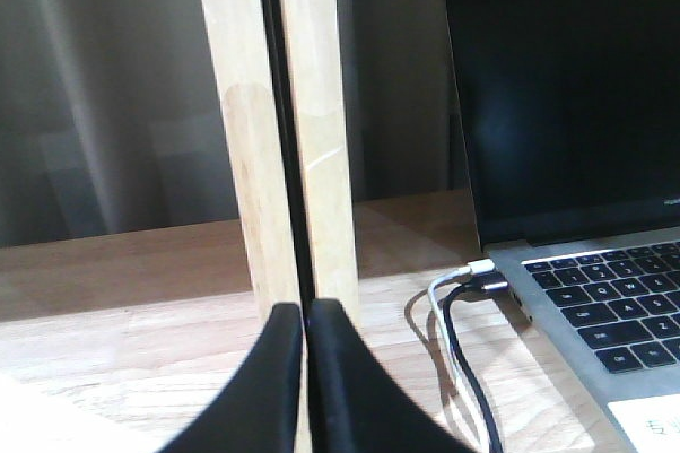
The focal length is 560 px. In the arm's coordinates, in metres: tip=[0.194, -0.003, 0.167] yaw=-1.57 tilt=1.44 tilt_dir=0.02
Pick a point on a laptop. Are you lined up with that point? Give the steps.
Laptop: at (565, 37)
Spot straight below the gripper: below the image
Gap right in the image ≈ 0.196 m
Gap up in the image ≈ 0.337 m
Image right, in the arm's axes = (cos(yaw), sin(yaw)) = (cos(-1.57), sin(-1.57)) = (0.001, -1.000)
Image up, in the arm's axes = (-sin(yaw), cos(yaw)) = (1.000, 0.001)
Move = gap right × image right + gap up × image up = 0.196 × (0.001, -1.000) + 0.337 × (1.000, 0.001) = (0.337, -0.196) m
New position = tip + move = (0.194, -0.003) + (0.337, -0.196) = (0.531, -0.199) m
Length of the move = √(0.337² + (-0.196)²) = 0.390 m
Lined up (within 0.02 m)? 0.390 ≥ 0.02, so no
